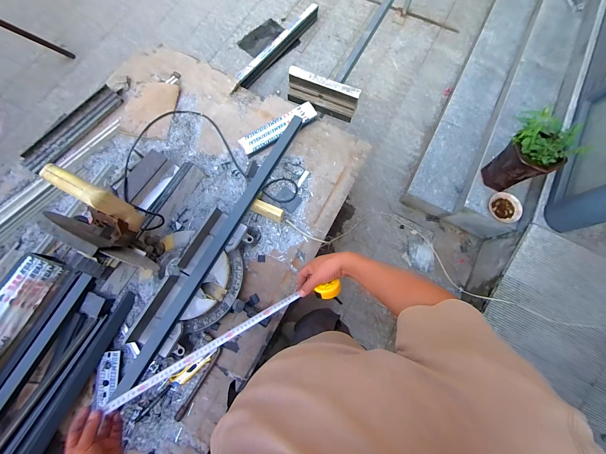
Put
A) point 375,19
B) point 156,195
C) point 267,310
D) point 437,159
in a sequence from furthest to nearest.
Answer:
point 437,159 → point 375,19 → point 156,195 → point 267,310

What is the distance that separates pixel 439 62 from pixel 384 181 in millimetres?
1142

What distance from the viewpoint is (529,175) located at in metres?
1.281

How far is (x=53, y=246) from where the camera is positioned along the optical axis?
35.89 inches

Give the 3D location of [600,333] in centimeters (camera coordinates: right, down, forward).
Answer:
(145.3, 52.0, 126.0)

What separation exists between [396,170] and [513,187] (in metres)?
0.666

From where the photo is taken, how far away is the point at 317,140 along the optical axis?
104.9 cm

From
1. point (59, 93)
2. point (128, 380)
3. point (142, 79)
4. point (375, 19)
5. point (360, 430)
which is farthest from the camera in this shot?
point (59, 93)

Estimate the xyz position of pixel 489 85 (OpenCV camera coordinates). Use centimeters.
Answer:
(130.1, -98.4, 179.9)

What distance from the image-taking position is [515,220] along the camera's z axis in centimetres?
139.2

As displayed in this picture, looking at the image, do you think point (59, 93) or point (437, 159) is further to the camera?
point (59, 93)

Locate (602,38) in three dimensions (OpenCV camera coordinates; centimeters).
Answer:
(184.5, -116.1, 158.7)

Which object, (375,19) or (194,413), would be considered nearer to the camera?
(194,413)

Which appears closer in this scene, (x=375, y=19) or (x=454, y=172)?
(x=375, y=19)

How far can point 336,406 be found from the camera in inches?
10.31

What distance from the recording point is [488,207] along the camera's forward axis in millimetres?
1422

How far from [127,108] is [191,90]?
26.0cm

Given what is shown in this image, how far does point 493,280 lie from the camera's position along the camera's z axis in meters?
1.366

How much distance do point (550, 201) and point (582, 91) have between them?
759 millimetres

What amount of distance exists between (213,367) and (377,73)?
216.3cm

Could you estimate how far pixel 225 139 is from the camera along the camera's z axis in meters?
1.044

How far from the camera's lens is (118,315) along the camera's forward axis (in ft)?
2.811

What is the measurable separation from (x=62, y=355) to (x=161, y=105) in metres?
0.949
